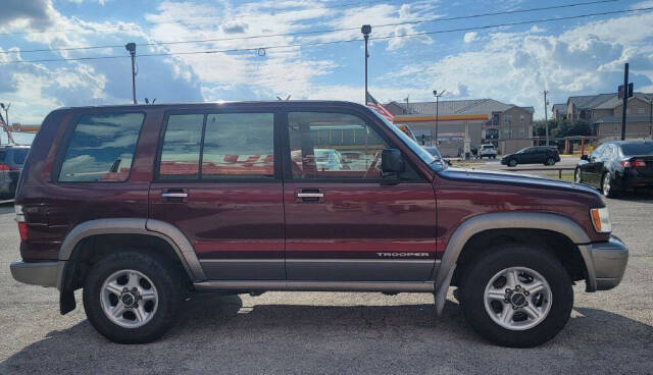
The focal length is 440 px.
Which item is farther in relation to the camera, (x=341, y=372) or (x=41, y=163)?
(x=41, y=163)

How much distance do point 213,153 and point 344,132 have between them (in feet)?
3.58

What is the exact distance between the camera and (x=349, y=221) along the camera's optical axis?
342 centimetres

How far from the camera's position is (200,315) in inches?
170

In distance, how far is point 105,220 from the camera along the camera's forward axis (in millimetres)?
3523

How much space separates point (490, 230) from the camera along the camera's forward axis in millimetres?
3430

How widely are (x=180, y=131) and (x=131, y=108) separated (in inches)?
20.4

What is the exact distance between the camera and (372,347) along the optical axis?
3.48m

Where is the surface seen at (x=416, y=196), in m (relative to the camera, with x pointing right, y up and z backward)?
(0.70, -0.07, -3.39)

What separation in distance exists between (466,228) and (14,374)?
3.47 m

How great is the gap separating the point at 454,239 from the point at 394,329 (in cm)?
105

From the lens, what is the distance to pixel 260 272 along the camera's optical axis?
356 cm

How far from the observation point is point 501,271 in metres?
3.38

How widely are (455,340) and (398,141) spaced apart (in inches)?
66.7

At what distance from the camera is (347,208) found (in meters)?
3.41

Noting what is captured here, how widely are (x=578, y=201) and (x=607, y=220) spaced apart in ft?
1.10

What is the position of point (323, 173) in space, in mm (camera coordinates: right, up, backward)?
(-21, 112, -3553)

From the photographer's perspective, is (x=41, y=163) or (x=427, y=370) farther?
(x=41, y=163)

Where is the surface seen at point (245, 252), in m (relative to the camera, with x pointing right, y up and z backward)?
(-0.65, -0.52, -3.52)

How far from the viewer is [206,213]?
350 centimetres
